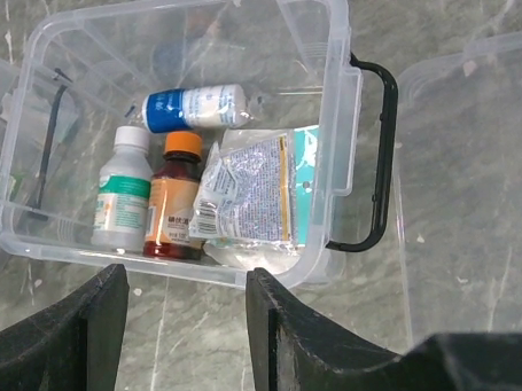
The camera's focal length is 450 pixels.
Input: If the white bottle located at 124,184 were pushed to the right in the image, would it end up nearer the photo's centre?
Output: Yes.
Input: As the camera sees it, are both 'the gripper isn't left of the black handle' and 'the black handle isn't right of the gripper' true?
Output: No.
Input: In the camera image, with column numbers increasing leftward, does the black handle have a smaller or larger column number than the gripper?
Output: Smaller.
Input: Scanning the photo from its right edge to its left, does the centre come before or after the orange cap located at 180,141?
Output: Before.
